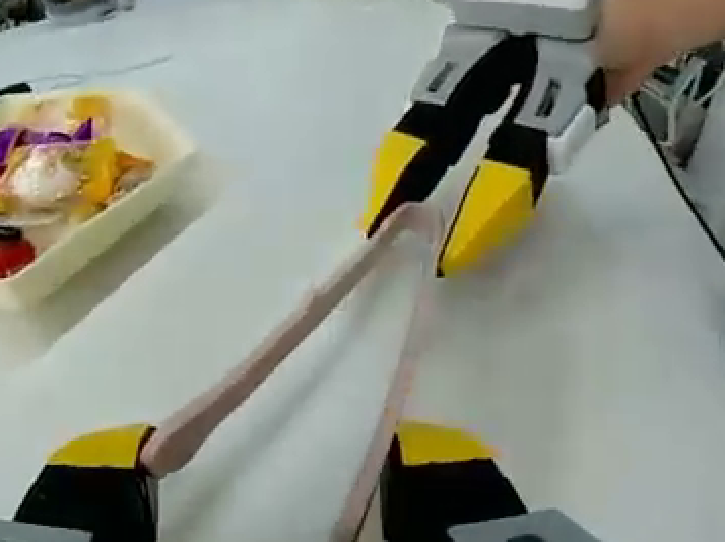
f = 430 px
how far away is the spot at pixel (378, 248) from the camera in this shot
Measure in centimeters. It's 17.0 cm away.
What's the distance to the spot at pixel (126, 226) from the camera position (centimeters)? Approximately 16.5 cm.
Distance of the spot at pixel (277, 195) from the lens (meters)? Approximately 0.227 m.
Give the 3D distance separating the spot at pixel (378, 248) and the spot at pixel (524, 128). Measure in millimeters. About 79 mm apart.
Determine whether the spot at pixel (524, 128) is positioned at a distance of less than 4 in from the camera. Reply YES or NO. NO
